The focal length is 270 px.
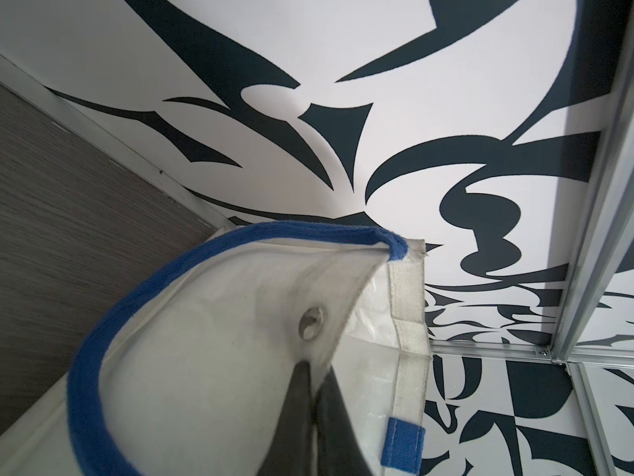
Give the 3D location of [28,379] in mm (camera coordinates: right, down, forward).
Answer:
(-216, 99, 194)

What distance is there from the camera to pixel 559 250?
14.40 inches

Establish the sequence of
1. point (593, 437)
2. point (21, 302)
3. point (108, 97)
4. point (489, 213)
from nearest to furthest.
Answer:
point (21, 302)
point (108, 97)
point (489, 213)
point (593, 437)

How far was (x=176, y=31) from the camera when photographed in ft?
0.596

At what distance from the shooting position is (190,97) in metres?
0.230

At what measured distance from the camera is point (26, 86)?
0.711 ft

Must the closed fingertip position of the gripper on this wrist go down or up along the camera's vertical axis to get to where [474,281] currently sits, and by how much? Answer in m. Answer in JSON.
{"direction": "down", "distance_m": 0.025}

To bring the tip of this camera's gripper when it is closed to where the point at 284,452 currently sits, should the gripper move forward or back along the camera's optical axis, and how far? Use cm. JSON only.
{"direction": "back", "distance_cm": 3.5}

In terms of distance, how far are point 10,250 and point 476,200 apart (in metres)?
0.431

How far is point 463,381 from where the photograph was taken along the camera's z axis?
821mm

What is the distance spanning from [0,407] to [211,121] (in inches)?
10.08

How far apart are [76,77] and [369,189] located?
298 millimetres

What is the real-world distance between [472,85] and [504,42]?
0.094 feet

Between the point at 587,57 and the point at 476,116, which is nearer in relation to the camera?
the point at 587,57

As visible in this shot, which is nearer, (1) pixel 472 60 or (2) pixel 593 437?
(1) pixel 472 60

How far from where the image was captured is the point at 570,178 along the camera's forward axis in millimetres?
261

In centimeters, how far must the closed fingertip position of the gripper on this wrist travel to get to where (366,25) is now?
19.4

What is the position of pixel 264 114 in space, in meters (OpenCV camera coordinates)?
(-0.048, -0.105, 0.237)

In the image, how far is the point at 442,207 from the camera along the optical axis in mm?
326

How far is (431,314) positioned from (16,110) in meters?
0.762

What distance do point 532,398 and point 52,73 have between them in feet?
3.551

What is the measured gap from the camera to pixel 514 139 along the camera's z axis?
232 mm

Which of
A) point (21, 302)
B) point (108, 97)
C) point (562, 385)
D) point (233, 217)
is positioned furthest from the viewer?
point (562, 385)

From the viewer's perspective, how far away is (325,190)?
12.65 inches

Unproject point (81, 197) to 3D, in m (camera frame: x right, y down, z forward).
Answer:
(-0.217, -0.035, 0.236)

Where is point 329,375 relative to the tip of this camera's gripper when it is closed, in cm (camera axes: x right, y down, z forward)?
(0.7, -0.7, -1.1)
